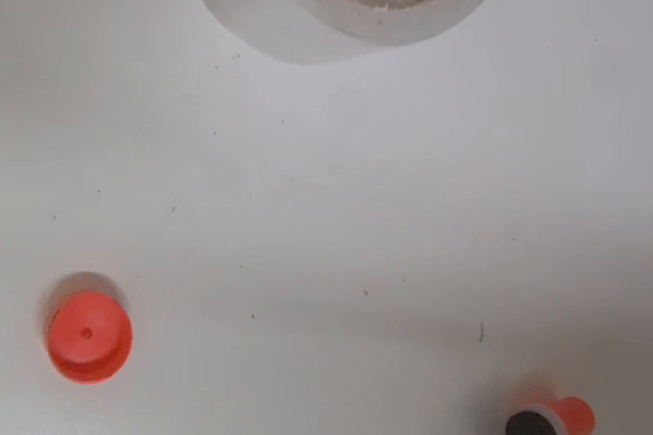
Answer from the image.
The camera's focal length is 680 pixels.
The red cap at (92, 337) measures 26 mm across.
